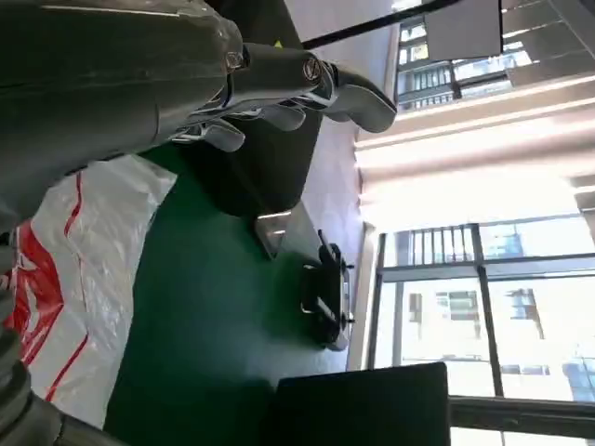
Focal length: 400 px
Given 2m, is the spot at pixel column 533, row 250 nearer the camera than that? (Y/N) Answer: Y.
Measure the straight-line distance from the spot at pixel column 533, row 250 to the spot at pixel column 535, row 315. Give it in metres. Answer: 0.26m.
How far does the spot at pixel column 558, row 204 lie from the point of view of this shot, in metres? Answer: 1.47m.
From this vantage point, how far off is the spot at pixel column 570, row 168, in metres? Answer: 1.41m.
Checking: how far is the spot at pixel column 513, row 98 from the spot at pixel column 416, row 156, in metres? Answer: 0.39m.
